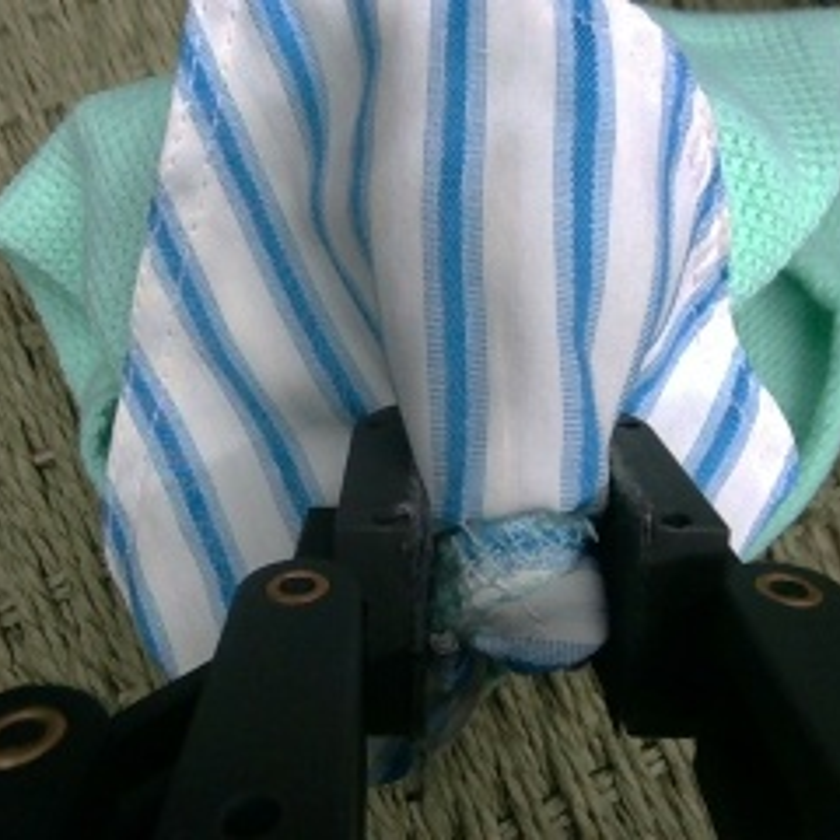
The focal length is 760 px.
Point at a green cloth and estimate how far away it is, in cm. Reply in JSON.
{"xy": [61, 222], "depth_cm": 12.9}
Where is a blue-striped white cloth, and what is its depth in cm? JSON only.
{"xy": [439, 243], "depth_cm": 8.2}
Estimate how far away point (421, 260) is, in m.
0.082
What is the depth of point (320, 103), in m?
0.094
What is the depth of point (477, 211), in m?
0.081
